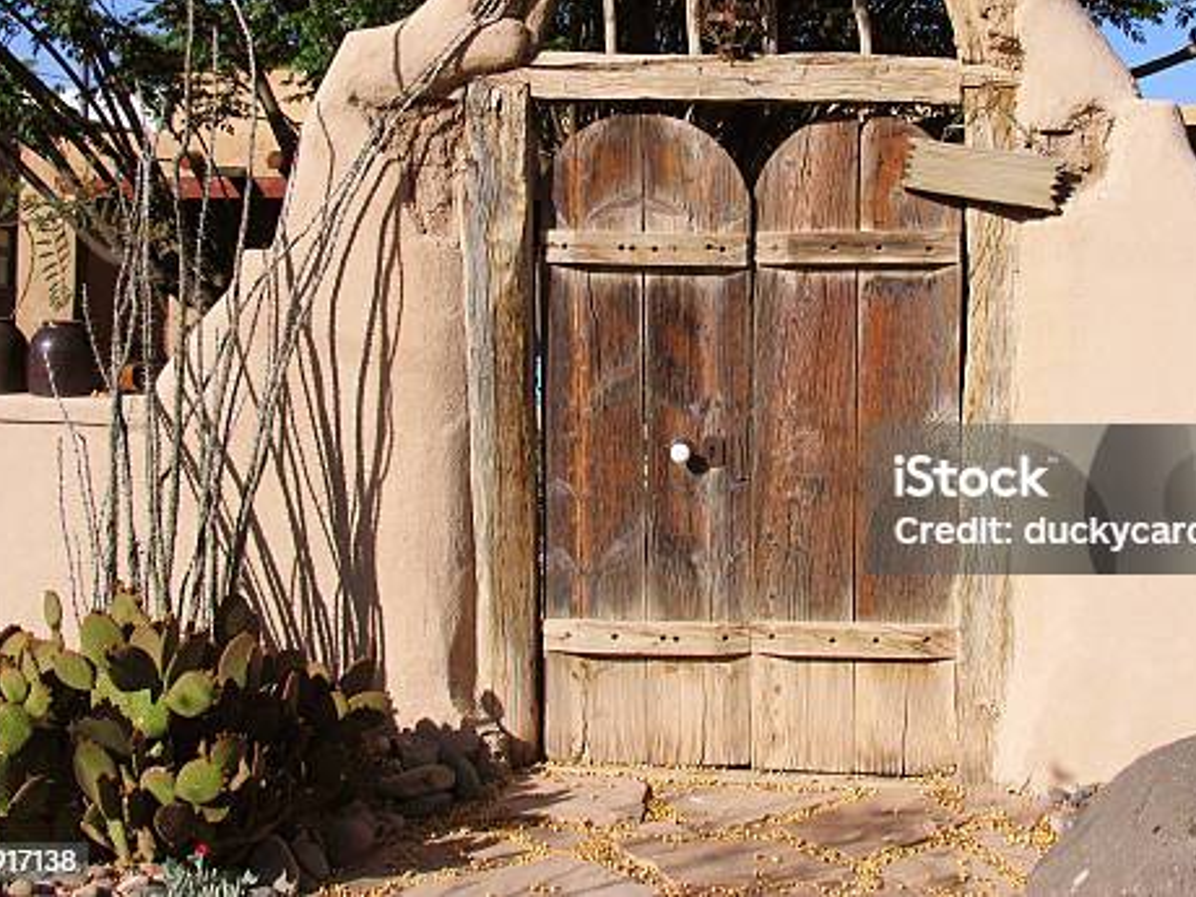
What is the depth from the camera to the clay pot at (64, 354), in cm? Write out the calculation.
Opposite edges: (64, 320), (64, 397)
Real size across the view ~ 28.1 cm
Size in pixels = 397 - 320 = 77 px
Focal length ~ 1370 px
Depth = focal length * real size / size in pixels = 1370 * 28.1 / 77 = 500.0 cm
